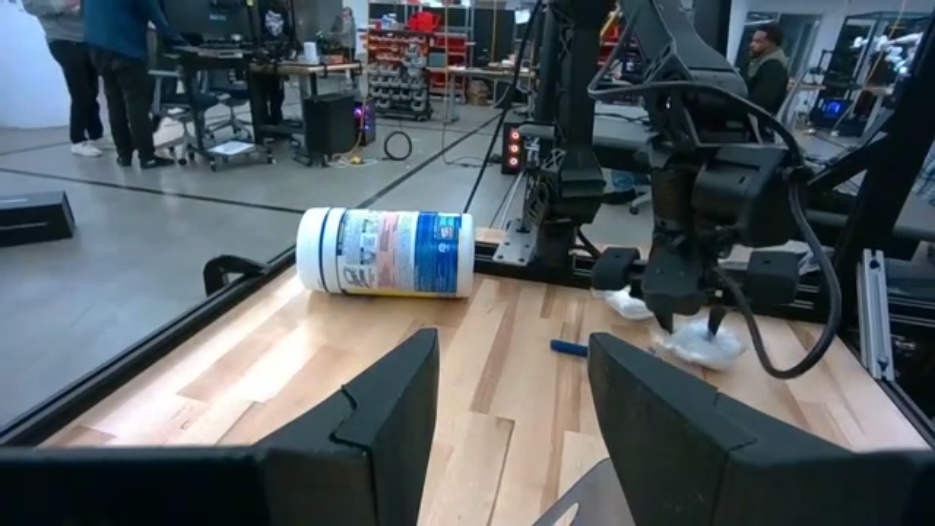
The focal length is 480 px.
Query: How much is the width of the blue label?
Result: 5.0 cm
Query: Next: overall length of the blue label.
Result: 9.1 cm
